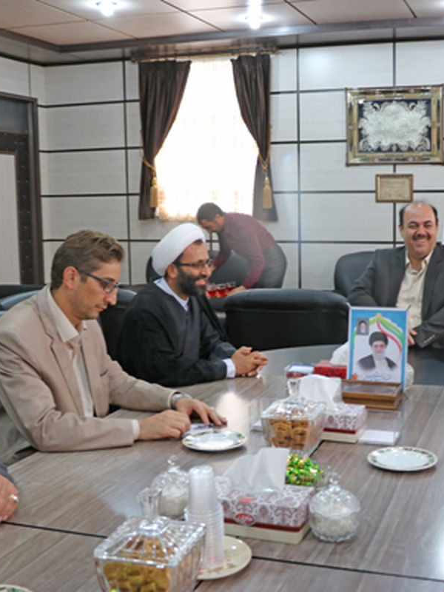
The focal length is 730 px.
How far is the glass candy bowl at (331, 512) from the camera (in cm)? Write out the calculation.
Edge pixels: (333, 472), (333, 543)
True span: about 14.7 cm
Apparent span = 543 - 472 = 71 px
Depth = focal length * true span / apparent span = 730 * 14.7 / 71 = 151.1 cm
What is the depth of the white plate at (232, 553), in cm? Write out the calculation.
Edge pixels: (232, 536), (201, 580)
True span: about 10.6 cm
Apparent span = sqrt((232 - 201)^2 + (580 - 536)^2) = 54 px
Depth = focal length * true span / apparent span = 730 * 10.6 / 54 = 143.3 cm
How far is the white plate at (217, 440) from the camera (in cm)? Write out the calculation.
Edge pixels: (182, 445), (245, 438)
True span: about 18.9 cm
Apparent span = sqrt((245 - 182)^2 + (445 - 438)^2) = 63 px
Depth = focal length * true span / apparent span = 730 * 18.9 / 63 = 219.0 cm
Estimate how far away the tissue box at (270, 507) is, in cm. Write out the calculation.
Edge pixels: (215, 480), (313, 492)
True span: about 21.0 cm
Apparent span = sqrt((313 - 215)^2 + (492 - 480)^2) = 99 px
Depth = focal length * true span / apparent span = 730 * 21.0 / 99 = 154.8 cm
